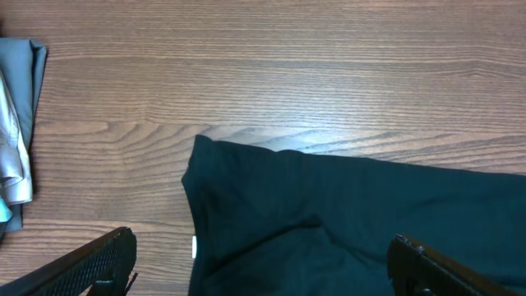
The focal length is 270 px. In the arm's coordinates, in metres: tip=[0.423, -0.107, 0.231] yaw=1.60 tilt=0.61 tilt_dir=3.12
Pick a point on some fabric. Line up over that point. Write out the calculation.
Fabric: at (300, 214)
Spot straight below the gripper: (256, 206)
Error right in the picture ≈ 0.054 m
Error up in the picture ≈ -0.009 m
Picture right, in the arm's axes = (cos(yaw), sin(yaw)) = (cos(1.60), sin(1.60)) = (-0.029, 1.000)
Picture up, in the arm's axes = (-sin(yaw), cos(yaw)) = (-1.000, -0.029)
Move = error right × picture right + error up × picture up = 0.054 × (-0.029, 1.000) + (-0.009) × (-1.000, -0.029) = (0.007, 0.054) m
Goal = tip + move = (0.423, -0.107) + (0.007, 0.054) = (0.430, -0.053) m
Length of the move = √(0.007² + 0.054²) = 0.054 m
Lined up before the move (within 0.02 m)? 0.054 ≥ 0.02, so no
